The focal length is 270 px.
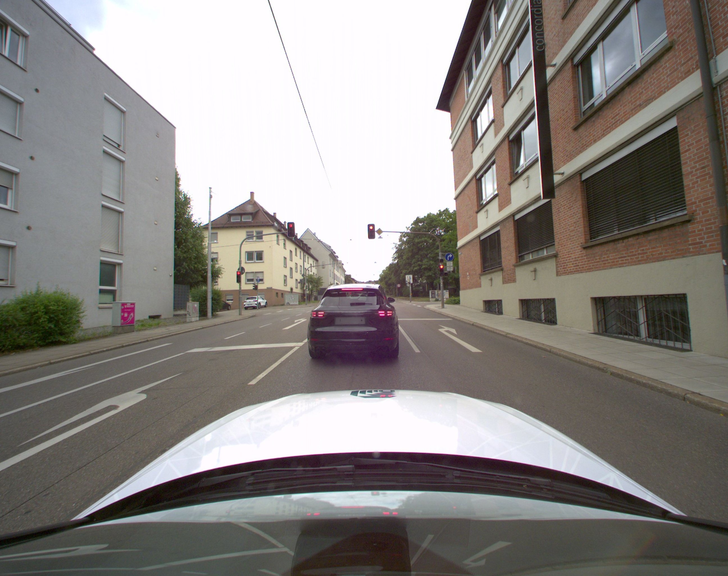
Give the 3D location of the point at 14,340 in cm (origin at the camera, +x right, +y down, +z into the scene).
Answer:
(-1025, 153, 788)

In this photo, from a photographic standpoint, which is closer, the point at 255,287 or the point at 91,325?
the point at 91,325

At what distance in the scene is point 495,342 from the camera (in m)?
7.70

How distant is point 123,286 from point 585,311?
20.4 m

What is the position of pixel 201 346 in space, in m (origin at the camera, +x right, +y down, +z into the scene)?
(-5.11, 1.81, 8.29)

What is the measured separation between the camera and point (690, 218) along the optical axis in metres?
5.48

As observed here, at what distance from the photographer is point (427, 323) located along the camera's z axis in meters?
11.8

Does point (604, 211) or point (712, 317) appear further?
point (604, 211)

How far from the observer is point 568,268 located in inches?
350

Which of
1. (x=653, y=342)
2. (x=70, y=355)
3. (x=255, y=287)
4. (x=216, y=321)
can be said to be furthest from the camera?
(x=255, y=287)

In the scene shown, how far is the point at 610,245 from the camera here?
24.0 feet

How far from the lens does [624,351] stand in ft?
18.9

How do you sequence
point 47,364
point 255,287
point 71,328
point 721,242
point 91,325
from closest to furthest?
point 721,242
point 47,364
point 71,328
point 91,325
point 255,287

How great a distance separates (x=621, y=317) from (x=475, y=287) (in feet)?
31.5

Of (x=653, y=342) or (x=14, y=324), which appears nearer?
(x=653, y=342)

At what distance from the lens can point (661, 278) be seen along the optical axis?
6.04 metres

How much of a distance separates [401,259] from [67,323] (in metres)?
41.2

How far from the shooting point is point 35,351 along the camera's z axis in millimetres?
8154

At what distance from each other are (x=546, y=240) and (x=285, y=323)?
11694mm

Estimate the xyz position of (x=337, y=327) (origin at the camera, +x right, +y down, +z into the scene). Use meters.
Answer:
(-0.61, 0.79, 5.35)

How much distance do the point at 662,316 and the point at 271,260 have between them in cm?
3768

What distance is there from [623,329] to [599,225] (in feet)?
10.2

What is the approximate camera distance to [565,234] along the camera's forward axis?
8963 millimetres
